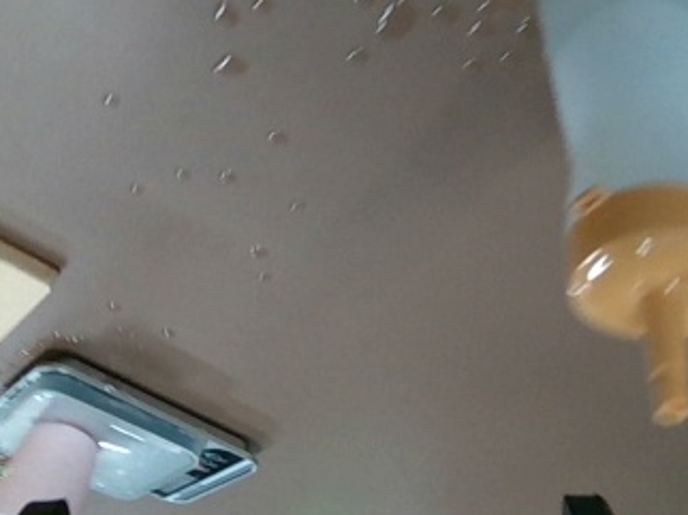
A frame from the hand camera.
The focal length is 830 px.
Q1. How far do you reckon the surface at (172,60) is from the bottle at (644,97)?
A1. 0.237 meters.

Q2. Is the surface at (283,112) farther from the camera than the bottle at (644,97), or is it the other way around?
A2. The surface at (283,112).

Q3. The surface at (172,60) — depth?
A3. 0.410 meters.

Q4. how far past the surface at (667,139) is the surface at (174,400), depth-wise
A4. 0.439 meters.

